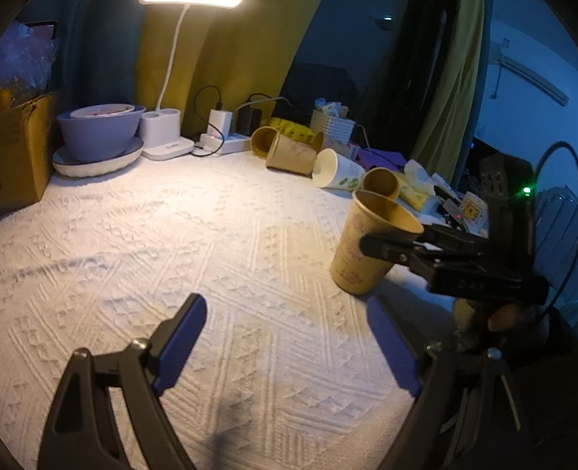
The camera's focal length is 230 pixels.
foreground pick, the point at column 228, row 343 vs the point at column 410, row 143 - The point at column 228, row 343
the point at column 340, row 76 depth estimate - 83.5 centimetres
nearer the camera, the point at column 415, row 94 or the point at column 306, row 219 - The point at column 306, row 219
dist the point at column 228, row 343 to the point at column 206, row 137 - 42.1 centimetres
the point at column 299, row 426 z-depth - 10.6 centimetres
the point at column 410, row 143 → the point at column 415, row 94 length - 28.2 centimetres
